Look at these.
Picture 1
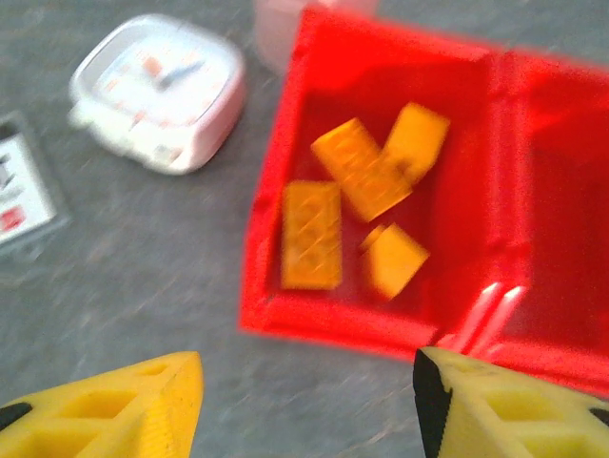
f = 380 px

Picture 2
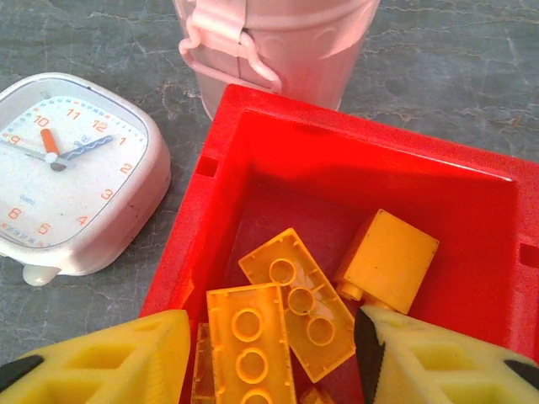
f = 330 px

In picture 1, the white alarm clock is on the left.
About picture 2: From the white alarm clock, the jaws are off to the right as seen in the photo.
